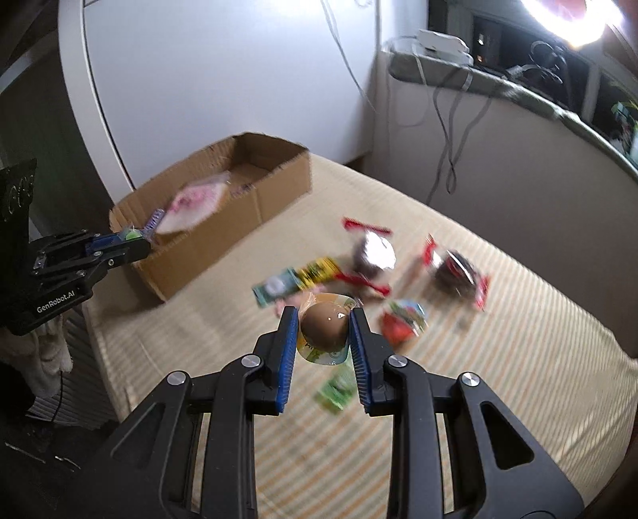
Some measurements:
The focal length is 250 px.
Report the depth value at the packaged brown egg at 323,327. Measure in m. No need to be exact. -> 0.12 m
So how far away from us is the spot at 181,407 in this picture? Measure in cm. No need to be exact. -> 5 cm
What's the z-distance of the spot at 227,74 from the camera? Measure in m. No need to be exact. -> 0.30 m
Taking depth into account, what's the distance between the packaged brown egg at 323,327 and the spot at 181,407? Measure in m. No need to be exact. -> 0.08 m
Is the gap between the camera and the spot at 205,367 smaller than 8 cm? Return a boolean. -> false
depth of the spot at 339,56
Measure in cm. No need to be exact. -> 42 cm
